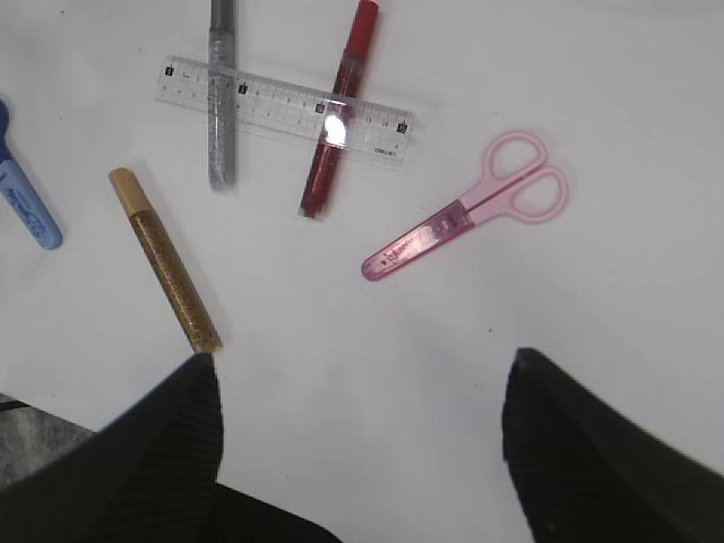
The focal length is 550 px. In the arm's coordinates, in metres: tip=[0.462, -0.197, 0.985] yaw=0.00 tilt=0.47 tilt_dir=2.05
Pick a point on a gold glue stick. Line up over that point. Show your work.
Gold glue stick: at (174, 279)
Going straight down, the gripper lands at: (432, 291)
Offset right in the picture ~ -0.154 m
Offset up in the picture ~ 0.006 m
Picture right, in the arm's axes = (cos(yaw), sin(yaw)) = (cos(0.00), sin(0.00)) = (1.000, 0.000)
Picture up, in the arm's axes = (-sin(yaw), cos(yaw)) = (0.000, 1.000)
Move = offset right * picture right + offset up * picture up = -0.154 * (1.000, 0.000) + 0.006 * (0.000, 1.000) = (-0.154, 0.006) m
Goal = tip + move = (0.462, -0.197) + (-0.154, 0.006) = (0.308, -0.191) m
Distance to move = sqrt((-0.154)**2 + 0.006**2) = 0.154 m
Already lined up (within 0.02 m)? 0.154 >= 0.02, so no
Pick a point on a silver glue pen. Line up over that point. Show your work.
Silver glue pen: at (222, 48)
Going straight down, the gripper lands at: (432, 291)
Offset right in the picture ~ -0.127 m
Offset up in the picture ~ 0.147 m
Picture right, in the arm's axes = (cos(yaw), sin(yaw)) = (cos(0.00), sin(0.00)) = (1.000, 0.000)
Picture up, in the arm's axes = (-sin(yaw), cos(yaw)) = (0.000, 1.000)
Move = offset right * picture right + offset up * picture up = -0.127 * (1.000, 0.000) + 0.147 * (0.000, 1.000) = (-0.127, 0.147) m
Goal = tip + move = (0.462, -0.197) + (-0.127, 0.147) = (0.335, -0.050) m
Distance to move = sqrt((-0.127)**2 + 0.147**2) = 0.194 m
Already lined up (within 0.02 m)? 0.194 >= 0.02, so no
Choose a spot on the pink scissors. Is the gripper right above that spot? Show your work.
Pink scissors: at (489, 200)
Going straight down, the gripper lands at: (432, 291)
Offset right in the picture ~ 0.032 m
Offset up in the picture ~ 0.052 m
Picture right, in the arm's axes = (cos(yaw), sin(yaw)) = (cos(0.00), sin(0.00)) = (1.000, 0.000)
Picture up, in the arm's axes = (-sin(yaw), cos(yaw)) = (0.000, 1.000)
Move = offset right * picture right + offset up * picture up = 0.032 * (1.000, 0.000) + 0.052 * (0.000, 1.000) = (0.032, 0.052) m
Goal = tip + move = (0.462, -0.197) + (0.032, 0.052) = (0.494, -0.145) m
Distance to move = sqrt(0.032**2 + 0.052**2) = 0.061 m
Lined up (within 0.02 m)? 0.061 >= 0.02, so no
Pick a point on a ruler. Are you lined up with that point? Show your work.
Ruler: at (368, 129)
Going straight down, the gripper lands at: (432, 291)
Offset right in the picture ~ -0.035 m
Offset up in the picture ~ 0.093 m
Picture right, in the arm's axes = (cos(yaw), sin(yaw)) = (cos(0.00), sin(0.00)) = (1.000, 0.000)
Picture up, in the arm's axes = (-sin(yaw), cos(yaw)) = (0.000, 1.000)
Move = offset right * picture right + offset up * picture up = -0.035 * (1.000, 0.000) + 0.093 * (0.000, 1.000) = (-0.035, 0.093) m
Goal = tip + move = (0.462, -0.197) + (-0.035, 0.093) = (0.427, -0.104) m
Distance to move = sqrt((-0.035)**2 + 0.093**2) = 0.099 m
Lined up (within 0.02 m)? 0.099 >= 0.02, so no
